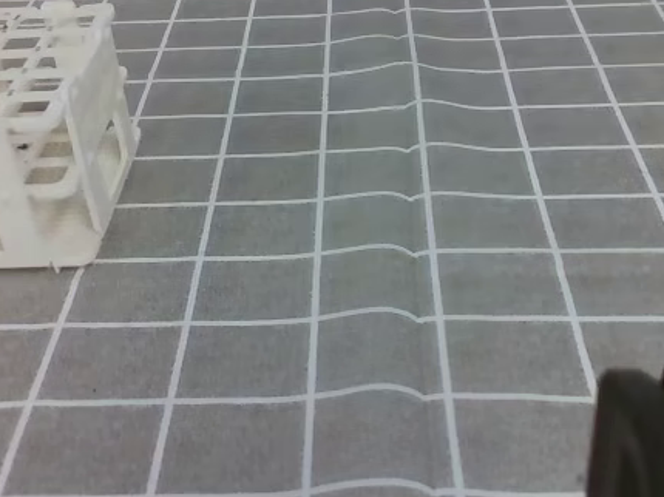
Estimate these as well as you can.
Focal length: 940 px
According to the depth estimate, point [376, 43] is 527 millimetres from the camera.
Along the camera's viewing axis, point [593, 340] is 332 millimetres out.
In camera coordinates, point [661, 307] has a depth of 344 millimetres.
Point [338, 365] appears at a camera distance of 324 millimetres.
